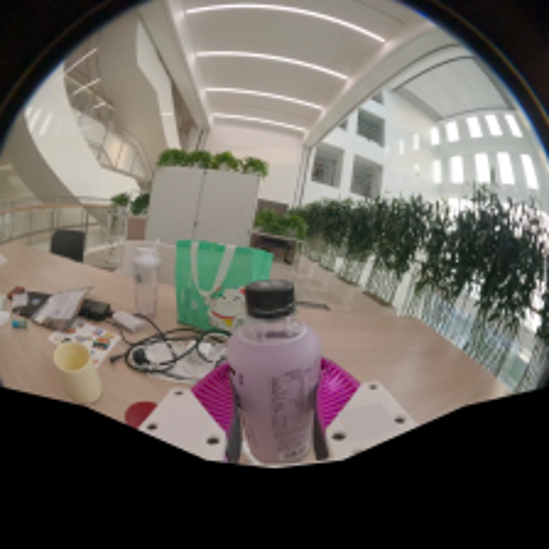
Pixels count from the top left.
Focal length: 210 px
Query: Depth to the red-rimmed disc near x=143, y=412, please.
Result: 25.2 cm
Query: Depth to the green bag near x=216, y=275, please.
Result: 55.3 cm
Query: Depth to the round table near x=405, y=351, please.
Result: 67.6 cm
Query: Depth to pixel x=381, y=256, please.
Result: 287.5 cm
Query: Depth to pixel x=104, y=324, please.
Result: 45.0 cm
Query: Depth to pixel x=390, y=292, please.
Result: 268.8 cm
